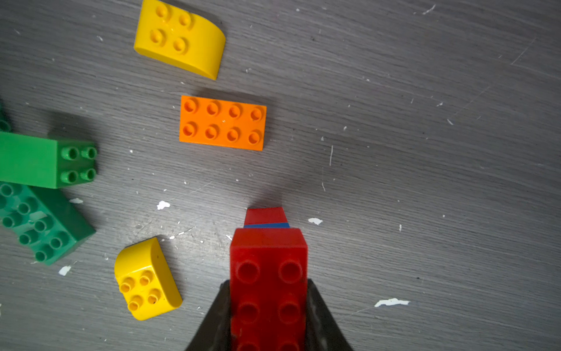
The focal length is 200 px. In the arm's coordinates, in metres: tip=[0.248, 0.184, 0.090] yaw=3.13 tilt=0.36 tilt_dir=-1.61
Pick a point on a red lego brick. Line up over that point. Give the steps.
Red lego brick: at (267, 252)
Where the gripper would land: (271, 289)
Error right in the image ≈ -0.001 m
Error up in the image ≈ 0.027 m
Image right, in the arm's axes = (cos(yaw), sin(yaw)) = (cos(3.13), sin(3.13)) = (-1.000, 0.012)
Image up, in the arm's axes = (-sin(yaw), cos(yaw)) = (-0.012, -1.000)
Move = error right · image right + error up · image up = -0.001 · (-1.000, 0.012) + 0.027 · (-0.012, -1.000) = (0.001, -0.027) m
Goal = tip + move = (0.248, 0.184) + (0.001, -0.027) = (0.249, 0.157) m
Length of the move = √(0.001² + (-0.027)²) = 0.027 m
Already lined up (within 0.02 m)? 0.027 ≥ 0.02, so no
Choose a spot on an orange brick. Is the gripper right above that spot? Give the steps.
Orange brick: at (217, 122)
Where the gripper would land: (271, 289)
Error right in the image ≈ -0.039 m
Error up in the image ≈ 0.083 m
Image right, in the arm's axes = (cos(yaw), sin(yaw)) = (cos(3.13), sin(3.13)) = (-1.000, 0.012)
Image up, in the arm's axes = (-sin(yaw), cos(yaw)) = (-0.012, -1.000)
Move = error right · image right + error up · image up = -0.039 · (-1.000, 0.012) + 0.083 · (-0.012, -1.000) = (0.038, -0.083) m
Goal = tip + move = (0.248, 0.184) + (0.038, -0.083) = (0.286, 0.101) m
Length of the move = √(0.038² + (-0.083)²) = 0.091 m
Lined up (within 0.02 m)? 0.091 ≥ 0.02, so no
